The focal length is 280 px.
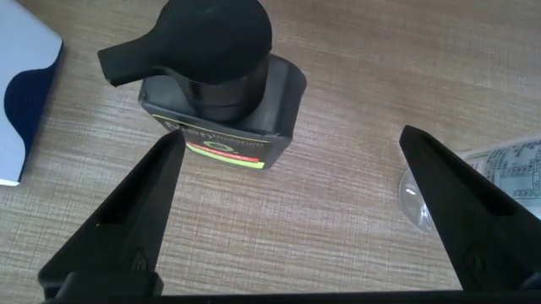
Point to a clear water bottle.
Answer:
[499, 182]

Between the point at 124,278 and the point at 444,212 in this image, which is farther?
the point at 444,212

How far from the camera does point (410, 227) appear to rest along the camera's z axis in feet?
0.738

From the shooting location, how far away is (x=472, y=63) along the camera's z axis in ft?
0.877

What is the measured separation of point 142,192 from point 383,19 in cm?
27.7

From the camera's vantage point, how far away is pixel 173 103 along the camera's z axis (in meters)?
0.122

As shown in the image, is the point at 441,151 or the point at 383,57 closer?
the point at 441,151

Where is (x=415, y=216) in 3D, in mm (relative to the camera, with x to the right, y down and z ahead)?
(115, 52, 216)

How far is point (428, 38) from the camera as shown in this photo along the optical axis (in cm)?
26.9

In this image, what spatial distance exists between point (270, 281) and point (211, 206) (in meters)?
0.073

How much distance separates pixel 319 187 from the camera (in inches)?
9.04

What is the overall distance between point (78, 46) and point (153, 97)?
16.6cm

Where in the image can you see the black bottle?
(222,93)

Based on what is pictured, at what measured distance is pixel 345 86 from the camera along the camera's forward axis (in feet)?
0.822

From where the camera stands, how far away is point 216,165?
0.735 feet

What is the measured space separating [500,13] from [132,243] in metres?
0.384

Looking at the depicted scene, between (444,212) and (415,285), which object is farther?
(415,285)

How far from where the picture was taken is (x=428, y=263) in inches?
8.78

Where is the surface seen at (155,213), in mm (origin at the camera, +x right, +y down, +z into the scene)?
(-37, 20, 89)
